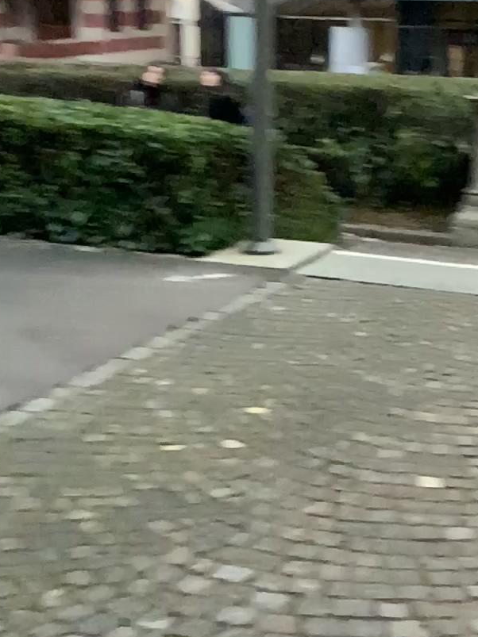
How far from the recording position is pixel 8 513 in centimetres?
375

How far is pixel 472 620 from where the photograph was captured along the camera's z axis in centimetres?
314

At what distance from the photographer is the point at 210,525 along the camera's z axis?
3.70 metres

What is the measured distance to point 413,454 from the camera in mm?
4285
